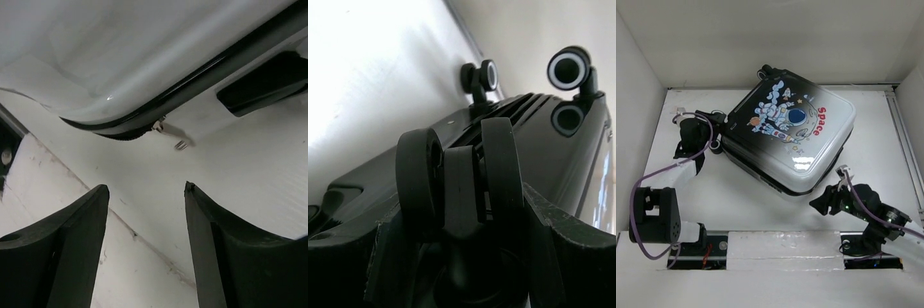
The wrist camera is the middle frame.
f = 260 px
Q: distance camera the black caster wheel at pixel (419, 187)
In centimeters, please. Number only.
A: 10.0
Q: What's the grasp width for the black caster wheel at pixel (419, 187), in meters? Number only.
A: 0.019
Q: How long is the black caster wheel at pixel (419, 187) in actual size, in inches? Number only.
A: 1.8
